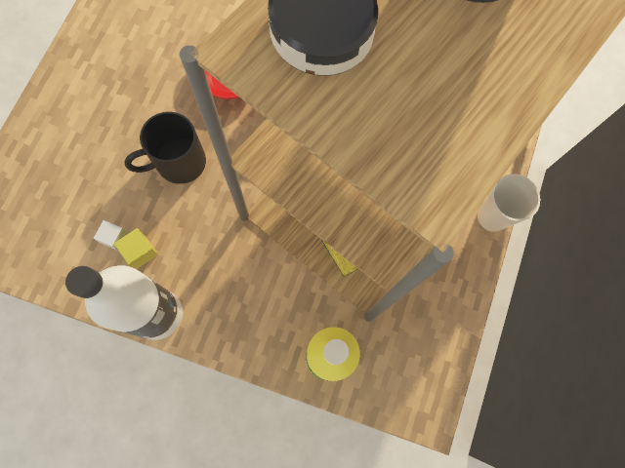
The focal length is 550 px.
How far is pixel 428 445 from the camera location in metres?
0.81

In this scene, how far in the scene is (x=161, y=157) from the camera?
35.87 inches

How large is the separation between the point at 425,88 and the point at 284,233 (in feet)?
1.54

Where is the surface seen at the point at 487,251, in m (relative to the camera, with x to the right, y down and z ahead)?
(0.287, 0.028, 0.889)

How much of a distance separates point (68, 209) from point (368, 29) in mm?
643

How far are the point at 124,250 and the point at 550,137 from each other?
4.845ft

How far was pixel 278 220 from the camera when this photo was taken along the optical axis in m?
0.89

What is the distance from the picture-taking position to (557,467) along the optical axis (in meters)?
1.03

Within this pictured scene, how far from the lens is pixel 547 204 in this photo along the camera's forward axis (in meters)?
1.63

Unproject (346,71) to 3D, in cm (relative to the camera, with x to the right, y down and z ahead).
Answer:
(2.7, -13.2, 44.7)

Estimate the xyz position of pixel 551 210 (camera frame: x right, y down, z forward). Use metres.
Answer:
(0.700, -0.070, 1.578)

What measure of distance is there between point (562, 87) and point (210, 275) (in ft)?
1.93

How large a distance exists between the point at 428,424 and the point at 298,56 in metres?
0.61

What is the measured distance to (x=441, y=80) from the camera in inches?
17.62

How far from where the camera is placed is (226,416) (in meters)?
1.56

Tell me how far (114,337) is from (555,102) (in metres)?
1.44

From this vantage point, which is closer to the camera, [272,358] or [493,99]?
[493,99]

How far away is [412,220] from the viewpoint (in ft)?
1.37

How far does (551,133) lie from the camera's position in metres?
1.80
